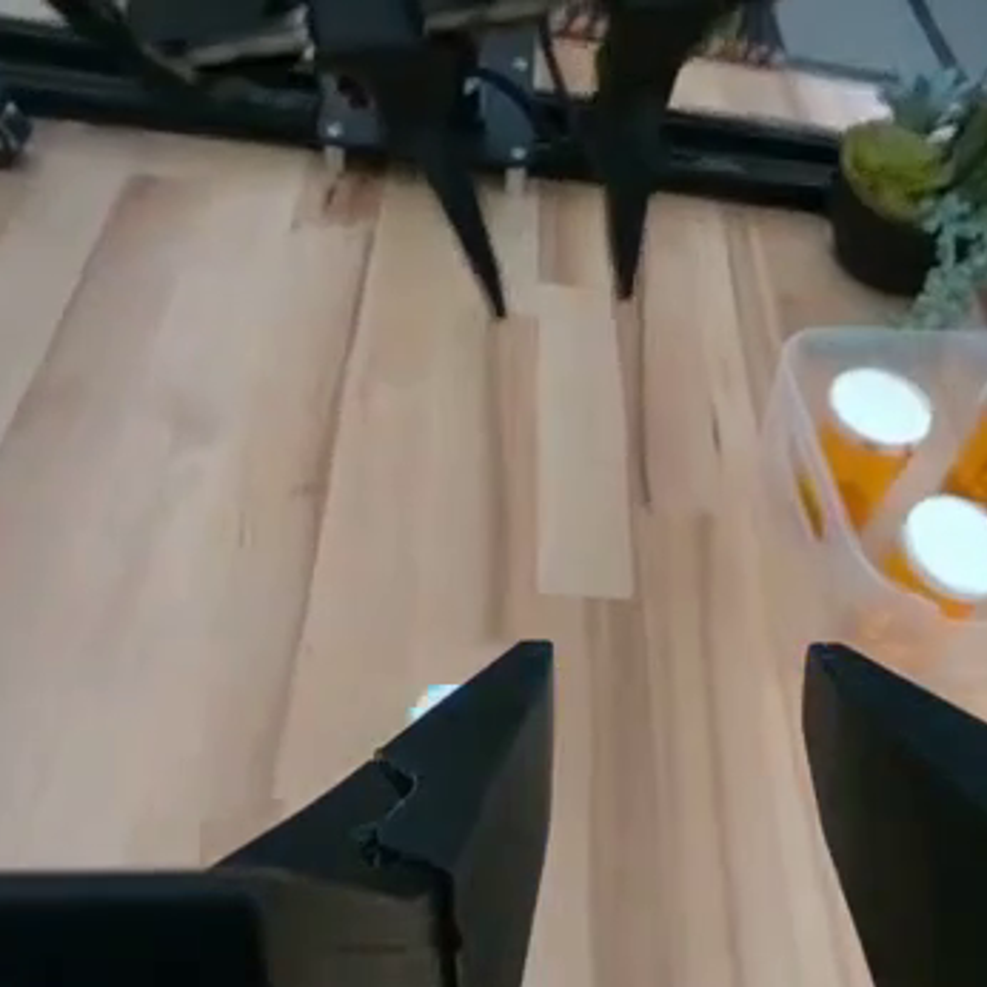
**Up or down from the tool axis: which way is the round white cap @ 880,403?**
Down.

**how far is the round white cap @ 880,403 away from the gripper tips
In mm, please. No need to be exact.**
313 mm.

